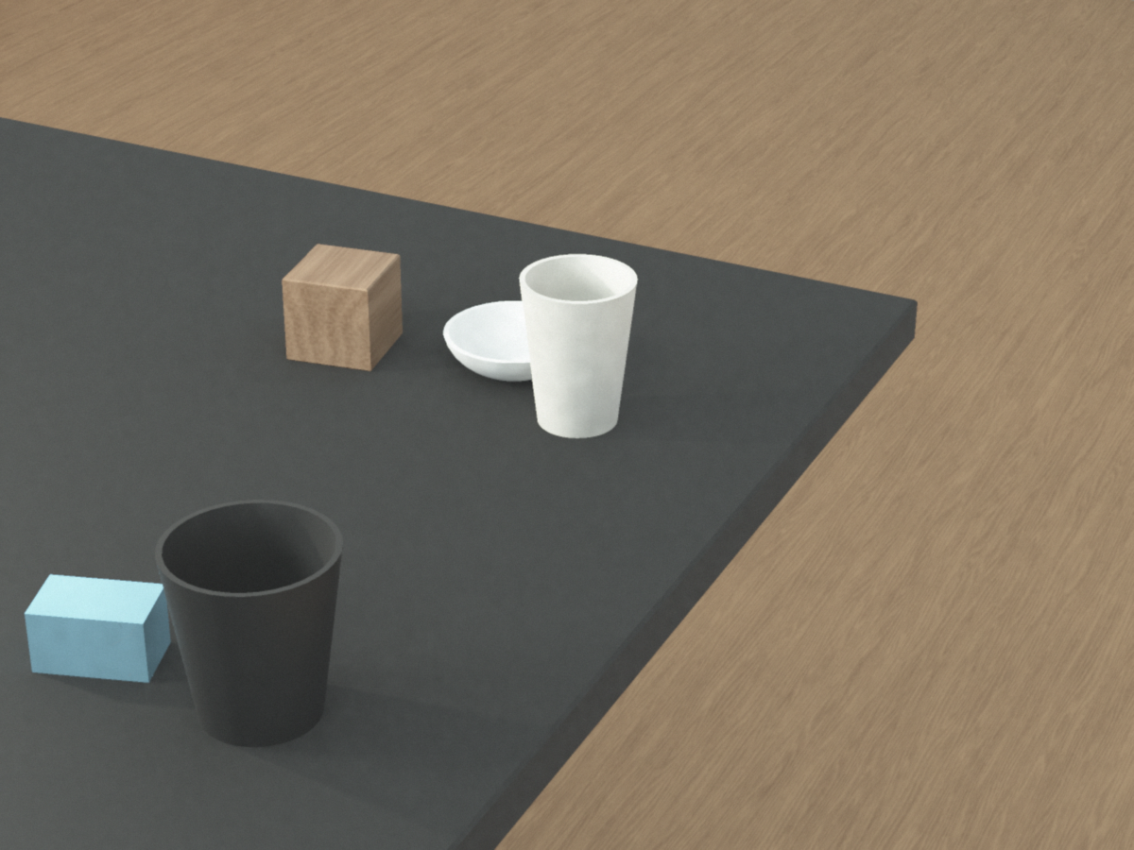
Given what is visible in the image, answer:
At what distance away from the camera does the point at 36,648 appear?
3.648 ft

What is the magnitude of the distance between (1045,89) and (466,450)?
2.921m

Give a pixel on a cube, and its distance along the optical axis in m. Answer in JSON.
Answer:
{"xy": [342, 307], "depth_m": 1.387}

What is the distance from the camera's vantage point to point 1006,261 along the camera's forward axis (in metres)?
3.387

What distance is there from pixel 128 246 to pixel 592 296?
38.8cm

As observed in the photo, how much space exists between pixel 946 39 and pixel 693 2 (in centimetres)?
50.5

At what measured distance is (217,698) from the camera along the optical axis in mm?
1052

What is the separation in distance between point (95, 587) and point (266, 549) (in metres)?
0.095

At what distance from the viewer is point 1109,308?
3245mm

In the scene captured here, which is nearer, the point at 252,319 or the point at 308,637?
the point at 308,637

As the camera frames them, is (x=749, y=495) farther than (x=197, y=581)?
Yes

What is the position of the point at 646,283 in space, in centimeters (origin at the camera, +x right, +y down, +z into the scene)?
(5.2, -9.3, 151.7)

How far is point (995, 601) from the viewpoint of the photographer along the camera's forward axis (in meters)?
2.573

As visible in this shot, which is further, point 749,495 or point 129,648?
point 749,495

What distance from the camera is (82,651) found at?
1109 mm

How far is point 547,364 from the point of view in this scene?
130.8 centimetres

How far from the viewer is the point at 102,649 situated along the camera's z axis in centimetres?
110.6

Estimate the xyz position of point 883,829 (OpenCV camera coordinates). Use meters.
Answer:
(0.303, 0.389, 2.215)
